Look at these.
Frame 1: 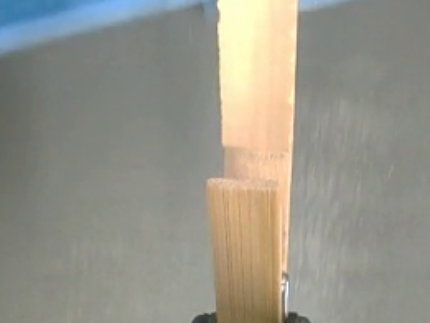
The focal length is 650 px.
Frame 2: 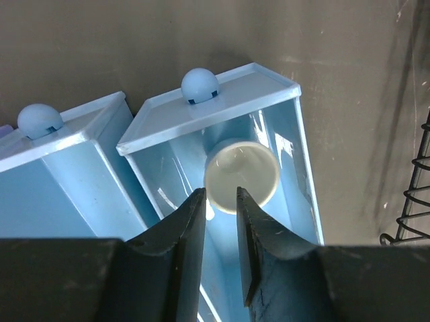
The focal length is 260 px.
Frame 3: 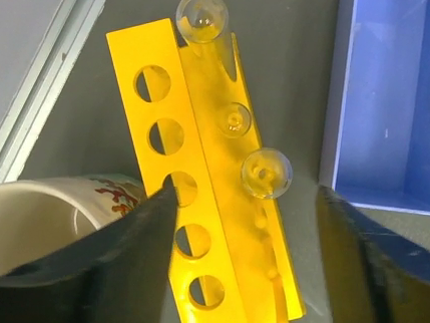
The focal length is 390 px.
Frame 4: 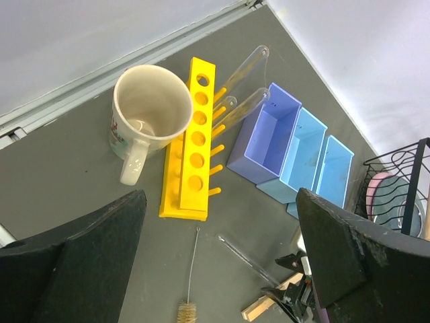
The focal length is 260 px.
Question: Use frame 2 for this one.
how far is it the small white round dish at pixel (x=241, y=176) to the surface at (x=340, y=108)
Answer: 8.7cm.

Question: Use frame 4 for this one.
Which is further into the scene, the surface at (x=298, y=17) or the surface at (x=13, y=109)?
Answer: The surface at (x=298, y=17).

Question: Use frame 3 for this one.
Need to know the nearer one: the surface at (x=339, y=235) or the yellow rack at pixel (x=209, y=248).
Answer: The surface at (x=339, y=235).

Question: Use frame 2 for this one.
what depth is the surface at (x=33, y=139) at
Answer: 12.4cm.

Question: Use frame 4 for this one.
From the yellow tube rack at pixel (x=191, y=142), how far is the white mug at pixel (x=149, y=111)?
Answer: 8.9cm.

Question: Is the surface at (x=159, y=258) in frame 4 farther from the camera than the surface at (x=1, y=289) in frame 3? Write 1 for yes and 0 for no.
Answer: 1

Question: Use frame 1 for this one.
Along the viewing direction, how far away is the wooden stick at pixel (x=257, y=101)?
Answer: 12.2cm.

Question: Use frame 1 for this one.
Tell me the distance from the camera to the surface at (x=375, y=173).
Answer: 30.3cm.

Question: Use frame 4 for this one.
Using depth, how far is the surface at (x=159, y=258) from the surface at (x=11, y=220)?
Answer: 19.4cm.

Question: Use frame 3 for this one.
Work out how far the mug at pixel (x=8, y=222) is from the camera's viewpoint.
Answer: 23.5cm.

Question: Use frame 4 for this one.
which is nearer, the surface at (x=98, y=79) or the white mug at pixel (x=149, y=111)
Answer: The white mug at pixel (x=149, y=111).

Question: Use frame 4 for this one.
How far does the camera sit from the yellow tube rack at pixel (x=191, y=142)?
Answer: 36.1cm.

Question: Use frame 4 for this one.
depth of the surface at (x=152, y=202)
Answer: 40.6cm.

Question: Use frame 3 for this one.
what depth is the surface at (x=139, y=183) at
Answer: 32.1cm.

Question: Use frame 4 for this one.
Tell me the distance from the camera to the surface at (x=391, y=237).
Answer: 7.9cm.

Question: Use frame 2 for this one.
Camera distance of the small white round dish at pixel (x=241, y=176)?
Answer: 16.8cm.

